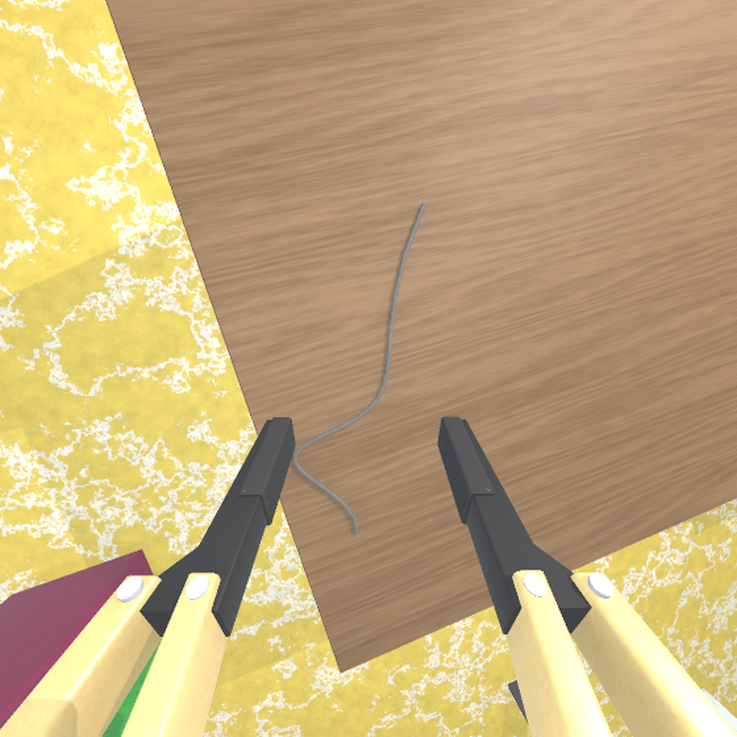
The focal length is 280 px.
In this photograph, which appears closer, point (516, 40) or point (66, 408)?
point (516, 40)

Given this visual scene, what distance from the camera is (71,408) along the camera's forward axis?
1.13 metres

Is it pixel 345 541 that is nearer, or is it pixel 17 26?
pixel 345 541

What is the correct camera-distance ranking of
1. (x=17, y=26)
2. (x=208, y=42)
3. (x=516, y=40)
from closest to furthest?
(x=208, y=42) < (x=516, y=40) < (x=17, y=26)

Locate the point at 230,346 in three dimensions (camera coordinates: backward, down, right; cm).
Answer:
(-32.7, -2.5, -15.8)

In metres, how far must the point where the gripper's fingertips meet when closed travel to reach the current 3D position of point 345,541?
0.32

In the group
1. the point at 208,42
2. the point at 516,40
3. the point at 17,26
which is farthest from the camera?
the point at 17,26

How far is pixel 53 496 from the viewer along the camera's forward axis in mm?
1151

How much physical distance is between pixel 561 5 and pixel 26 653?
73.23 inches

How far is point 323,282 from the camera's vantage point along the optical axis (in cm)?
33.7

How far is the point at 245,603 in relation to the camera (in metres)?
1.32

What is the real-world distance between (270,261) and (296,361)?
0.12 meters

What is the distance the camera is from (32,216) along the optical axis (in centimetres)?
105.2

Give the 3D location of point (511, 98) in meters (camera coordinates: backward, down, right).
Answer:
(-0.353, -0.336, 0.177)

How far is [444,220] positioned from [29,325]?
5.143 feet

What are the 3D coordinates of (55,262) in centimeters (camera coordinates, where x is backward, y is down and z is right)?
(-107.8, -40.2, -118.7)

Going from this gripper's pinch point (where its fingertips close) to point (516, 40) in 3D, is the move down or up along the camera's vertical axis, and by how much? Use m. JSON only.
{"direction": "up", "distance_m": 0.429}

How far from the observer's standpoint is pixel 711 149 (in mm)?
407

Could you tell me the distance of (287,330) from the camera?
33.5 centimetres

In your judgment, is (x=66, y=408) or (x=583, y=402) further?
(x=66, y=408)

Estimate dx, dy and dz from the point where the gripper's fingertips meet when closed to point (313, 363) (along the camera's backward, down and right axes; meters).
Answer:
(-0.220, -0.033, -0.065)

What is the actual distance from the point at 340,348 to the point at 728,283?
1.972 ft

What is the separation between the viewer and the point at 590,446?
42.1 cm

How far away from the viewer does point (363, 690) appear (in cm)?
146.9

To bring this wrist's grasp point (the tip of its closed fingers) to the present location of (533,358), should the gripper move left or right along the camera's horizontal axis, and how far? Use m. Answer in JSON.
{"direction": "right", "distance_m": 0.229}

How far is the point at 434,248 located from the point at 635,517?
521 millimetres

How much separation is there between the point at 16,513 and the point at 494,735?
105.22 inches
